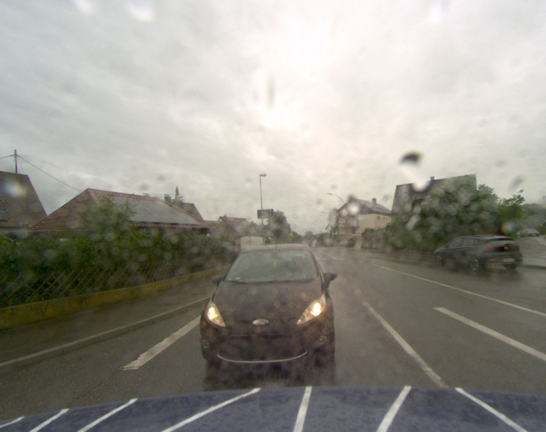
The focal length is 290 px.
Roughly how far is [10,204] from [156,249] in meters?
23.1

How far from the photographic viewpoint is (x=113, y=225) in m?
12.0

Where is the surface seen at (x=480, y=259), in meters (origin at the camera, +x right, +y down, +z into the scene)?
(8.10, 1.66, 10.30)

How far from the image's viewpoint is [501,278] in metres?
9.47

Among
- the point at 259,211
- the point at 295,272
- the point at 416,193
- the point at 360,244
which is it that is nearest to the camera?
the point at 295,272

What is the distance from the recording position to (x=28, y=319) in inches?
246

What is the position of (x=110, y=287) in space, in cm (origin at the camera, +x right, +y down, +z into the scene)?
(-399, 183, 781)

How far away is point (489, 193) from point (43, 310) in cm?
2308

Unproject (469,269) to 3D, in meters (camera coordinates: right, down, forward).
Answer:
(8.25, 2.22, 11.11)

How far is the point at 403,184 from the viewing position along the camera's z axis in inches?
1596

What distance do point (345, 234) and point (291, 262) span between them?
66.3 metres

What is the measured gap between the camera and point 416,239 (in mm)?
23518

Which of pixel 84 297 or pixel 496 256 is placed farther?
pixel 496 256

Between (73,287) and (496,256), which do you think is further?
(496,256)

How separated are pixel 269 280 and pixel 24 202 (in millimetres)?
29407

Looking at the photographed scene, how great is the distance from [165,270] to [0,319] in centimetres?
408

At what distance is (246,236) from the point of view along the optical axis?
37776 mm

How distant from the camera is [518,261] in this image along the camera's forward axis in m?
9.02

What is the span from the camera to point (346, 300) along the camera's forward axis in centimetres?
732

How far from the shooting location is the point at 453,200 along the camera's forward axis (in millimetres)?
19239

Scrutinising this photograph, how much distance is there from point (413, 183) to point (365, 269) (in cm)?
3068

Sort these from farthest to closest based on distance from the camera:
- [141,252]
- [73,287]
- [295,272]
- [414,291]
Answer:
[141,252] > [414,291] > [73,287] > [295,272]
